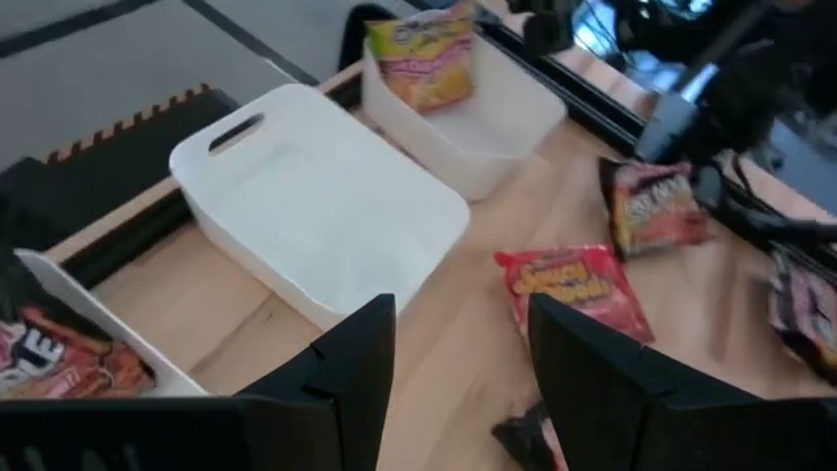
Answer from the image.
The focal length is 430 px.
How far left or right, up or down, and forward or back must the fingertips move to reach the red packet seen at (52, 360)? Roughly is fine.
left 20 centimeters, down 8 centimeters, forward 9 centimeters

